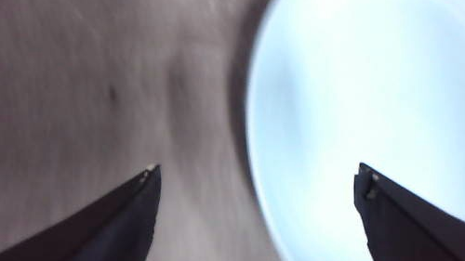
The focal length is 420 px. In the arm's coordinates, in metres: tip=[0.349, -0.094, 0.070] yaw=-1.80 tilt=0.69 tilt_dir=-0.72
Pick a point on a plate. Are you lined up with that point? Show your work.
Plate: at (400, 110)
Going straight down, the gripper lands at: (211, 183)
Offset right in the image ≈ 0.100 m
Offset up in the image ≈ 0.038 m
Image right, in the arm's axes = (cos(yaw), sin(yaw)) = (cos(-1.80), sin(-1.80)) = (-0.227, -0.974)
Image up, in the arm's axes = (-sin(yaw), cos(yaw)) = (0.974, -0.227)
Move = offset right × image right + offset up × image up = 0.100 × (-0.227, -0.974) + 0.038 × (0.974, -0.227) = (0.014, -0.106) m
New position = tip + move = (0.349, -0.094) + (0.014, -0.106) = (0.363, -0.200) m
Length of the move = √(0.014² + (-0.106)²) = 0.107 m
Lined up (within 0.02 m)? 0.107 ≥ 0.02, so no
